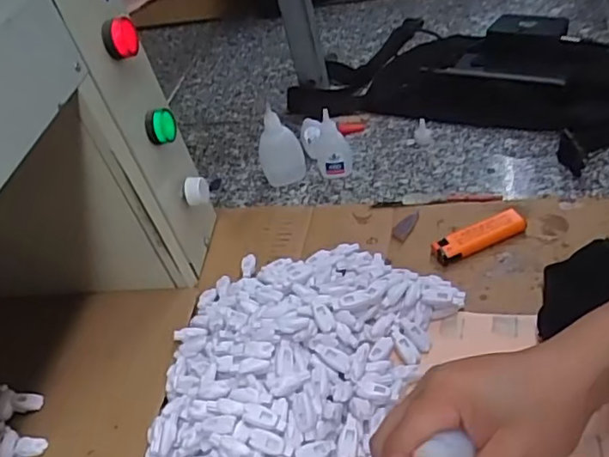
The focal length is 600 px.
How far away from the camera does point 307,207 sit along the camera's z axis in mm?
588

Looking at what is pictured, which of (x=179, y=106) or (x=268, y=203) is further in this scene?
(x=179, y=106)

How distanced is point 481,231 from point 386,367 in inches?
5.82

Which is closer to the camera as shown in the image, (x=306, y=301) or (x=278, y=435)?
(x=278, y=435)

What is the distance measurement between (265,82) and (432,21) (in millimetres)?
230

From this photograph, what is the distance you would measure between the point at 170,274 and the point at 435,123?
31.8 cm

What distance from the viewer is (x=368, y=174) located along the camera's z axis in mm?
609

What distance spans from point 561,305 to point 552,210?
0.108m

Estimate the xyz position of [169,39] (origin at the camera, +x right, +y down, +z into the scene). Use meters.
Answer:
(-0.208, -0.292, 0.920)

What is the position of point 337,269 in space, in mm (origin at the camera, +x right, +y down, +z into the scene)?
(28, 35, 506)

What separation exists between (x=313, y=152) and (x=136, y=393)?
31.1 centimetres

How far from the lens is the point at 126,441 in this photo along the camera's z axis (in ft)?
1.394

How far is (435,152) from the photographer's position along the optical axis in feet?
1.997

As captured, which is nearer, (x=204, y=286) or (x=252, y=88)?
(x=204, y=286)

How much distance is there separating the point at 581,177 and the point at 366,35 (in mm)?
375

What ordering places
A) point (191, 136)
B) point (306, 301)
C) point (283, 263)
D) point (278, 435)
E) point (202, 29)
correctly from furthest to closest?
point (202, 29)
point (191, 136)
point (283, 263)
point (306, 301)
point (278, 435)

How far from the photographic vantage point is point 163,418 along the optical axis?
1.360 ft

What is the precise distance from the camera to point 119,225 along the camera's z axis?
18.89 inches

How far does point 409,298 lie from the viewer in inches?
18.12

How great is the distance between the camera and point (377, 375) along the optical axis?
421 millimetres

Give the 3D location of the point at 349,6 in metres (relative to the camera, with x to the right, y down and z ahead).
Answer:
(0.063, -0.314, 0.844)

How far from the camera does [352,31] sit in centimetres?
81.1

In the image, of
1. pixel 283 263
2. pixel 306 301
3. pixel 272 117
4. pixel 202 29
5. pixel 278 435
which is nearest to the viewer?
pixel 278 435
